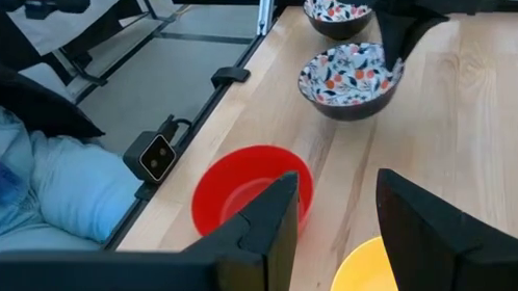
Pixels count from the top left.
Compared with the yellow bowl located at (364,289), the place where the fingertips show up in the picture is higher.
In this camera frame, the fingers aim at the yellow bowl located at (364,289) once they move down.
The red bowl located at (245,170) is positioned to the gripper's left.
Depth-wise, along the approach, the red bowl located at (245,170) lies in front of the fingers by 236 millimetres.
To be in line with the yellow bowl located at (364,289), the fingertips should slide 41 millimetres to the right.
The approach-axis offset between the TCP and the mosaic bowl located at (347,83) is 317 millimetres.
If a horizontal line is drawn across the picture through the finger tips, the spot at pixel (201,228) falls below it.
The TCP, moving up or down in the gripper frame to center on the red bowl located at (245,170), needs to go 122 millimetres down.
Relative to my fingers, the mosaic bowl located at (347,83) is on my right.
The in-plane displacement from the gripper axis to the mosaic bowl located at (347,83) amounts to 46 millimetres to the right and 42 millimetres down.
